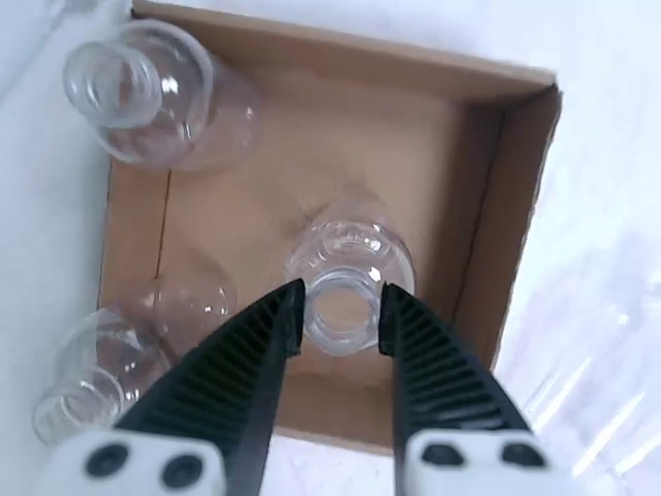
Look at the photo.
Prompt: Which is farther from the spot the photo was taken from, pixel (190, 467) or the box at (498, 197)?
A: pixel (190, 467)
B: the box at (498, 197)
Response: B

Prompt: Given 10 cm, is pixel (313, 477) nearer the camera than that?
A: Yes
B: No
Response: B

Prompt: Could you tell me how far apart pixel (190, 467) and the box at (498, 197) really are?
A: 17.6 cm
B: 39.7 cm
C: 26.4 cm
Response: A

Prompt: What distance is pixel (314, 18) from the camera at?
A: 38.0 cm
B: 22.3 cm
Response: B

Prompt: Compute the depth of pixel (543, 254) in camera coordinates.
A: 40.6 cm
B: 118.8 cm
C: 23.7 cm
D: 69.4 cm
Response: C

